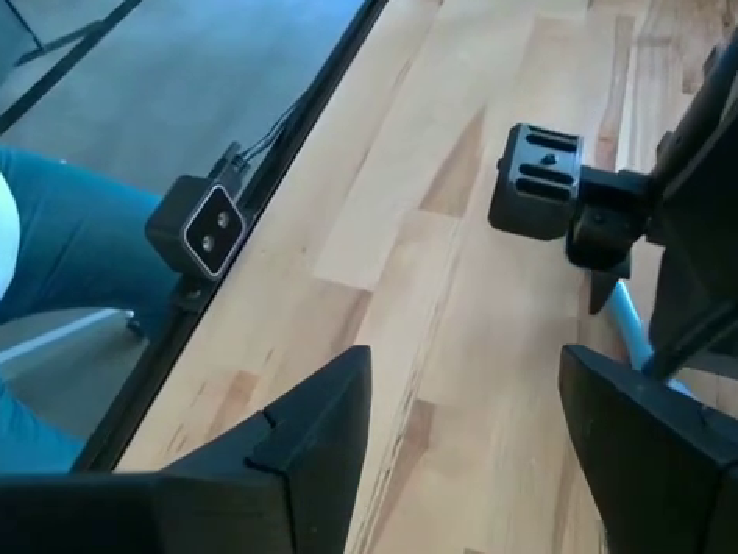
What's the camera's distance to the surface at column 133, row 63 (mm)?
Roughly 1932 mm.
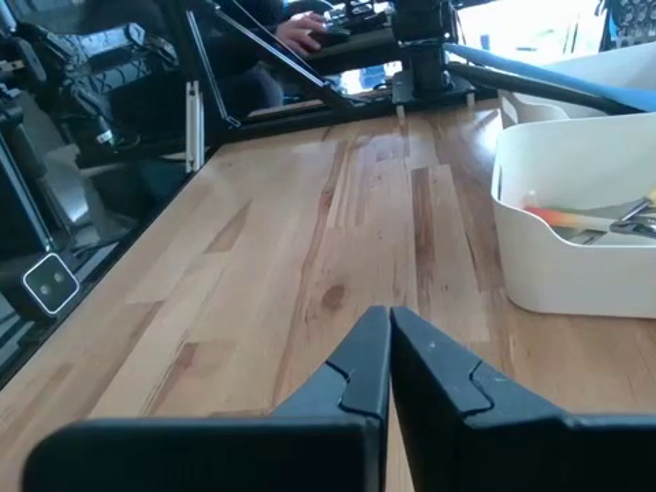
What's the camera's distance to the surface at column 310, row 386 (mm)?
Roughly 67 mm.
